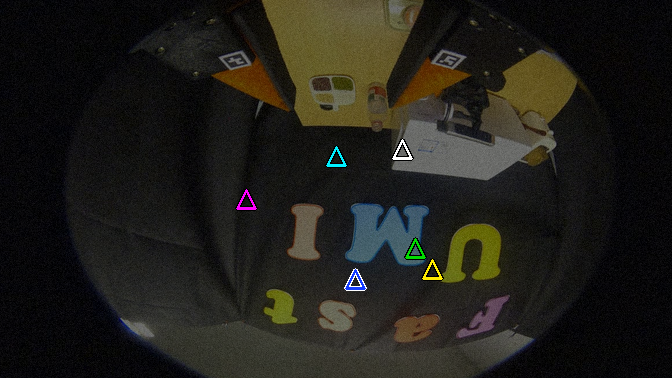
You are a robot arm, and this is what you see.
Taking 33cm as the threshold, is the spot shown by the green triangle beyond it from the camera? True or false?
true
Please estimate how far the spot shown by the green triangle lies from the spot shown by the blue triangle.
29.3cm
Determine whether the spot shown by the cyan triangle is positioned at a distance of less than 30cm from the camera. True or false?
false
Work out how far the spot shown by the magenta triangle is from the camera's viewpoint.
84.3cm
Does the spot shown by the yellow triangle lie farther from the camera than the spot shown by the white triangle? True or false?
true
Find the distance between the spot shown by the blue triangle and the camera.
69.3cm
